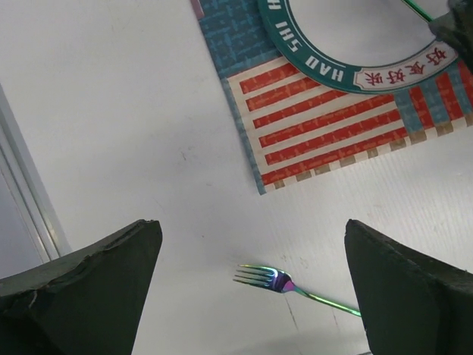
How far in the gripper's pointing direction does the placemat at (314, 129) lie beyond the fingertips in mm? About 153 millimetres.
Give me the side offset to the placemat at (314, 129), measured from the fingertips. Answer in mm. Right by 58 millimetres.
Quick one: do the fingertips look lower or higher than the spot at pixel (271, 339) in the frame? Higher.
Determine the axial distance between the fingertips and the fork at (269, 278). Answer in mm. About 59 millimetres.
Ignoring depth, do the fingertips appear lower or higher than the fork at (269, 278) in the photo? Higher.
